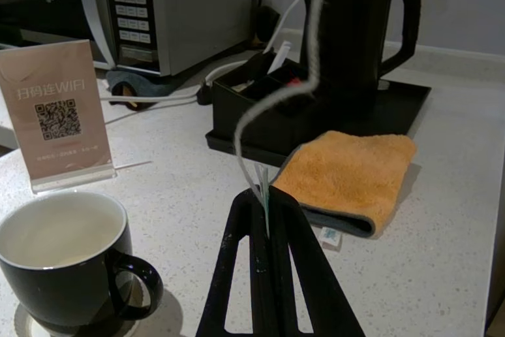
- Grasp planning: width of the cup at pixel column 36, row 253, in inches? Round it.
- About 3 inches, judging by the image.
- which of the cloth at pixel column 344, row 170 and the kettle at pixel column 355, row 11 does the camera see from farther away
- Farther: the kettle
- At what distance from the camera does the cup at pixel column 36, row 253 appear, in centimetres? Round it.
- That's 31 centimetres.
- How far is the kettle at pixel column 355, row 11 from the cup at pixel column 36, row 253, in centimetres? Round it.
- 53 centimetres
